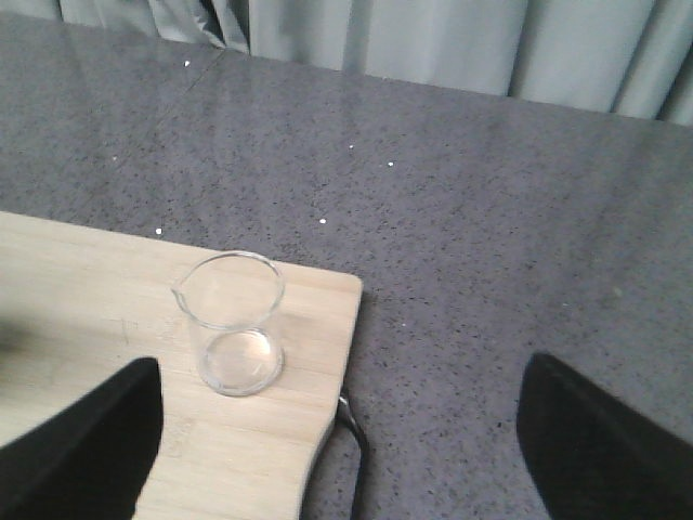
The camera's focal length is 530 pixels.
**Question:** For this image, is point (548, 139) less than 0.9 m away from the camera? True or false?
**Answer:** True.

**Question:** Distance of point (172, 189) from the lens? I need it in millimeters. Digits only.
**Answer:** 420

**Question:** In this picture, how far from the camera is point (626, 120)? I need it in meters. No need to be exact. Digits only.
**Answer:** 0.56

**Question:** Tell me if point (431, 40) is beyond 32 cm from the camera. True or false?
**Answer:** True.

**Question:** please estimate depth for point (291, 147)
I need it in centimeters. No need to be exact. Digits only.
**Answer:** 48

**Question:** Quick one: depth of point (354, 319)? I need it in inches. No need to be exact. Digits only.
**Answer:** 12

